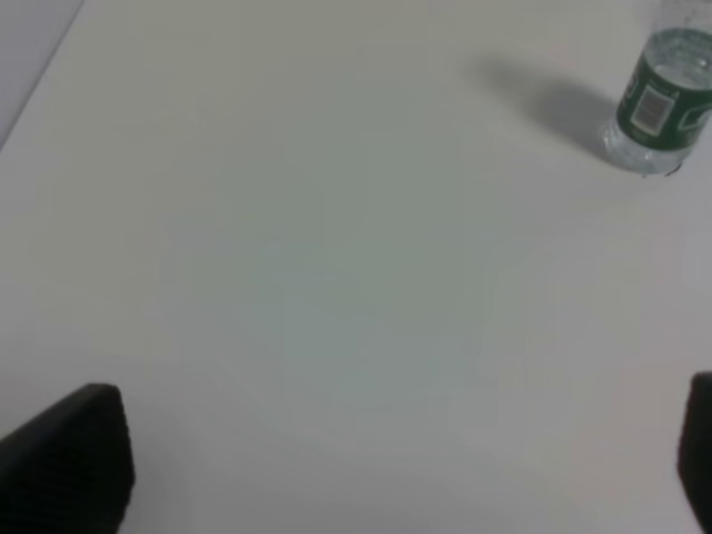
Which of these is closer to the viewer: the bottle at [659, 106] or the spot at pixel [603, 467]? spot at pixel [603, 467]
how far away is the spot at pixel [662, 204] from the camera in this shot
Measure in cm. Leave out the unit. 47.3
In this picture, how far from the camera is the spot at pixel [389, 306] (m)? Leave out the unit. 0.412
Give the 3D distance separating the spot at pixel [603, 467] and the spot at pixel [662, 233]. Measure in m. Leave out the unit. 0.181
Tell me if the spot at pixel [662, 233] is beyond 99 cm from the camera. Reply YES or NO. NO.
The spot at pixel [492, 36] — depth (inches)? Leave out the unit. 23.4
